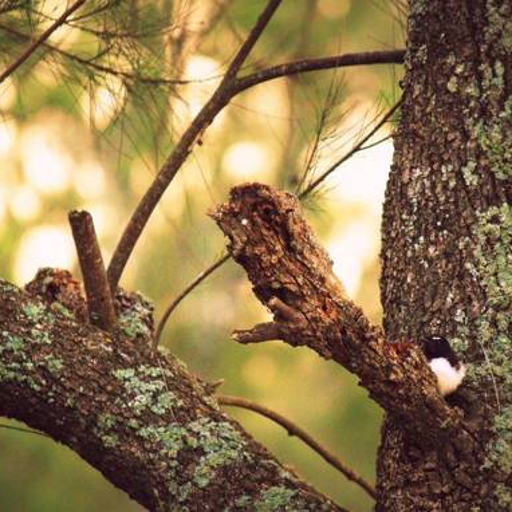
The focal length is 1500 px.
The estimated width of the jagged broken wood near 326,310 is 0.10 metres.
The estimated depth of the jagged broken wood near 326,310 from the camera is 1.40 metres.
